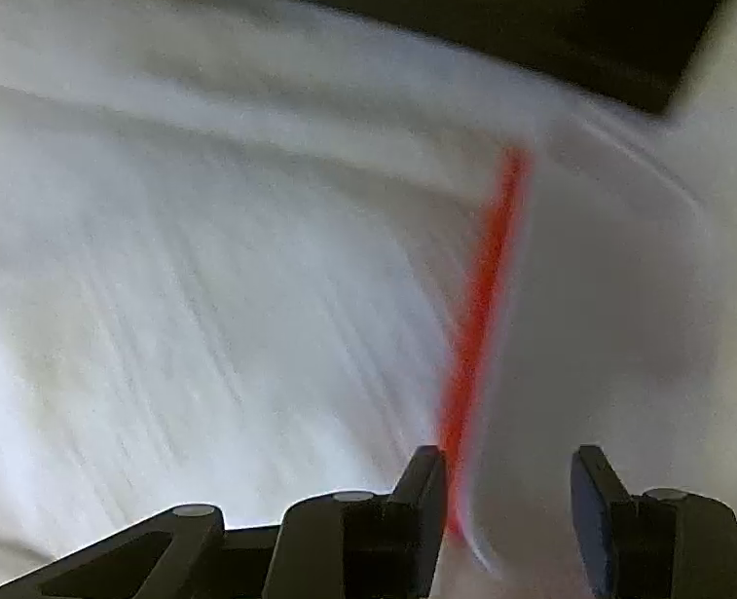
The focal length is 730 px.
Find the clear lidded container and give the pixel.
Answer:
(601, 308)

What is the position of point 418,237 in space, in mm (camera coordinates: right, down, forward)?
(20, -25, 288)

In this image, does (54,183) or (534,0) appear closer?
(534,0)

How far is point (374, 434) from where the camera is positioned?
0.262m

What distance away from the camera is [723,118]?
12.03 inches

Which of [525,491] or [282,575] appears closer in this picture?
[282,575]

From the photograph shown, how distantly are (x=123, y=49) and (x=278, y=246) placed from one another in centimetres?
12.1

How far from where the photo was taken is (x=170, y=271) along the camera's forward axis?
0.279 m

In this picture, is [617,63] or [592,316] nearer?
[617,63]

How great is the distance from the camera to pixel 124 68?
0.300 m

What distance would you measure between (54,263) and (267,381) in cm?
10.3

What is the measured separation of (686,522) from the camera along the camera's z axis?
87 mm

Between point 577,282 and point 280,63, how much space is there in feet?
0.523

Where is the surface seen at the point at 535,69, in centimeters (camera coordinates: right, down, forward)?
(6.5, -9.3, 27.7)

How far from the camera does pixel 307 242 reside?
0.283m

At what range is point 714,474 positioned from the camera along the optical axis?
295 mm

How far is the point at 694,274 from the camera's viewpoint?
0.303 meters

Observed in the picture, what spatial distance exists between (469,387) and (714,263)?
131 mm
